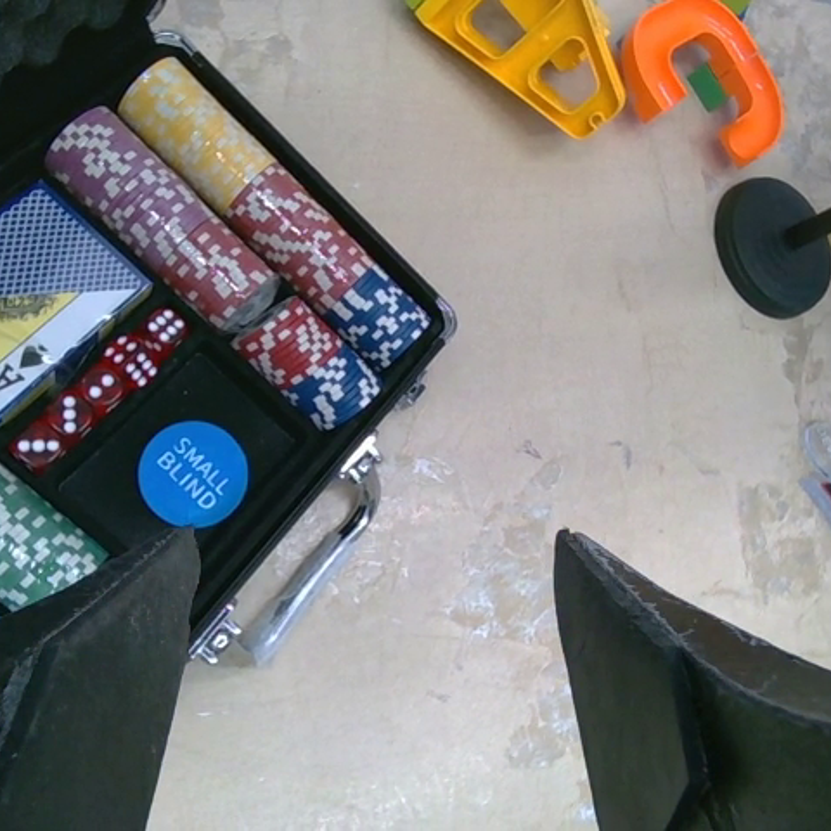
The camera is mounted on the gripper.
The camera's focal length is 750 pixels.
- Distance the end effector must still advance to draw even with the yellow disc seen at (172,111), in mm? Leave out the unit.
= 251
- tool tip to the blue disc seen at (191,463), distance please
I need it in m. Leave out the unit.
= 0.219
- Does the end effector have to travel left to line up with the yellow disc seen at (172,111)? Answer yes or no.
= Yes.
